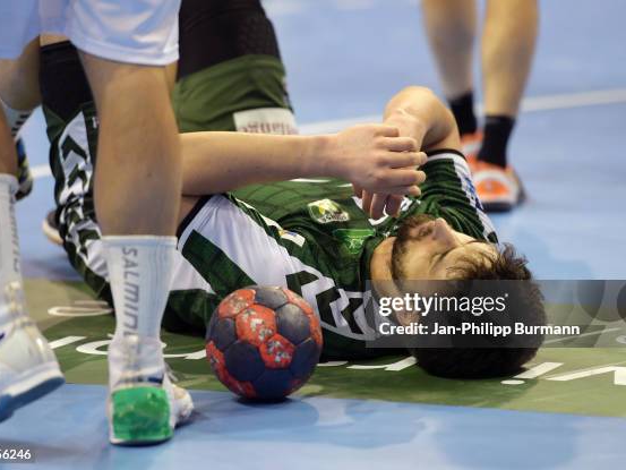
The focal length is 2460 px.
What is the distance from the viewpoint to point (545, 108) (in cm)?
1403

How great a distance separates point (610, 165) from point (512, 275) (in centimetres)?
574

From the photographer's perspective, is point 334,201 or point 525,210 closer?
point 334,201

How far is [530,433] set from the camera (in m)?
4.93

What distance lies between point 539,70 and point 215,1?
8135mm

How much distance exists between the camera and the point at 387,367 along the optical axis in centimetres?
599

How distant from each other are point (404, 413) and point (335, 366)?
2.78 feet

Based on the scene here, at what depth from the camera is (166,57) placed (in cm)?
442

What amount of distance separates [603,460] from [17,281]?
1.13m

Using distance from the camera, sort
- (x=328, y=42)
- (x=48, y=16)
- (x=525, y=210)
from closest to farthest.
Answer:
(x=48, y=16)
(x=525, y=210)
(x=328, y=42)

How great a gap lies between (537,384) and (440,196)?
1.22 meters

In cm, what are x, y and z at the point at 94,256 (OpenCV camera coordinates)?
(-62, 6, 697)

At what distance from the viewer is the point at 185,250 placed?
5987 millimetres

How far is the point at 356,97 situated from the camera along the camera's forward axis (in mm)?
14485

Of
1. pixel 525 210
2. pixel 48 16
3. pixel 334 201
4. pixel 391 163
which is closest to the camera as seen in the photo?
pixel 48 16

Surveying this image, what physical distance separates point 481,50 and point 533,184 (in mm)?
760

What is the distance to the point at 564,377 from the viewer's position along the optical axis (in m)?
5.75

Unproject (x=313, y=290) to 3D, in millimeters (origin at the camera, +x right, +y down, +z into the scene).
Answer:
(0, 135, 6004)

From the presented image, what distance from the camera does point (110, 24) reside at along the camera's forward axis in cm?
426

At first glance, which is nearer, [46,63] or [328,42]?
[46,63]

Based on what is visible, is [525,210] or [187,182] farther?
[525,210]

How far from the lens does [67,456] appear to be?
184 inches

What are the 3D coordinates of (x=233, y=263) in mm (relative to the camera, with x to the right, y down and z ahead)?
(-193, 69, 5988)
